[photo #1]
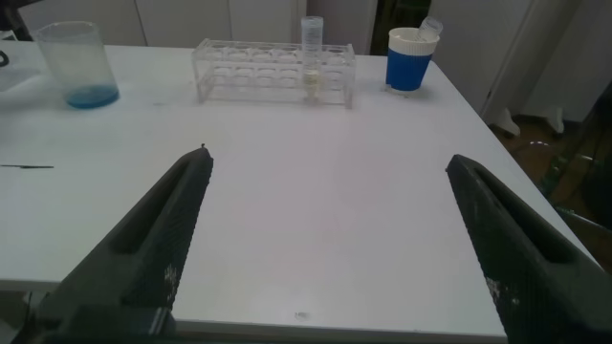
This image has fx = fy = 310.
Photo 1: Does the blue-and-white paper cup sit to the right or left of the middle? right
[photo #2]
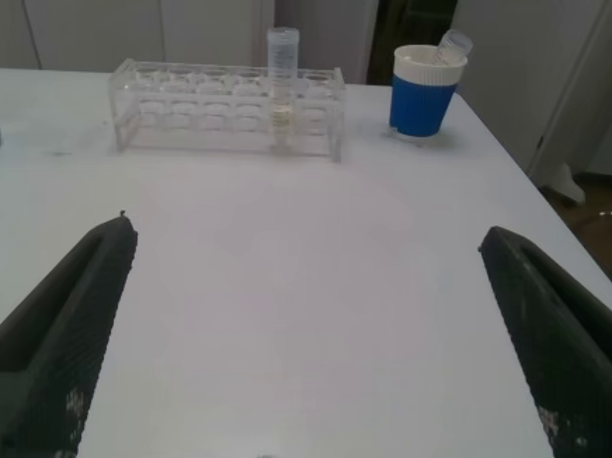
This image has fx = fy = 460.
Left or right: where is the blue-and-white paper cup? right
